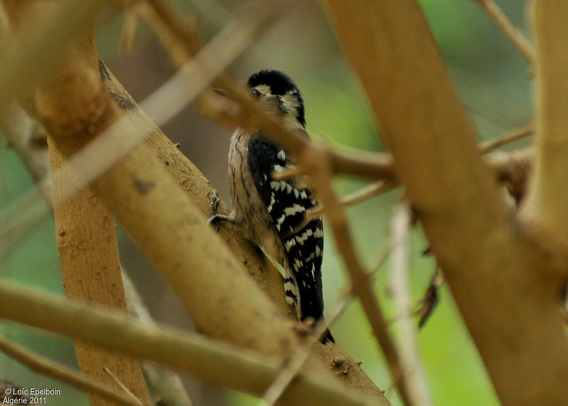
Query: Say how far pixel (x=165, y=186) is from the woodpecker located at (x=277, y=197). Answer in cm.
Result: 21.1 cm
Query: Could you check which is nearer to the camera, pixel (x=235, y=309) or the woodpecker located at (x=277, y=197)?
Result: Pixel (x=235, y=309)
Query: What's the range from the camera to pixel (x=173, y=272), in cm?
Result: 24.3 cm
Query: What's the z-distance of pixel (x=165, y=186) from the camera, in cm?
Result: 24.8 cm
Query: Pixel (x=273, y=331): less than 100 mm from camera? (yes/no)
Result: No
